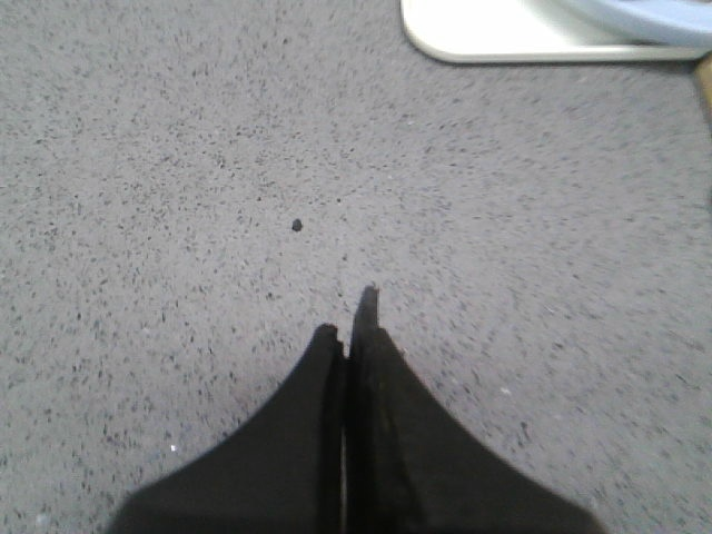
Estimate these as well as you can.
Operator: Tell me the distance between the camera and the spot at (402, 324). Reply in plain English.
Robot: Roughly 253 mm from the viewpoint.
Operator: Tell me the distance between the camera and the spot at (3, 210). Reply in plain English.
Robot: Roughly 274 mm from the viewpoint.
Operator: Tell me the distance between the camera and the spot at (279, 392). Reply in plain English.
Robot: Roughly 90 mm from the viewpoint.
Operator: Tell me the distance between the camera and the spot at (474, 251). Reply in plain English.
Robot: Roughly 271 mm from the viewpoint.
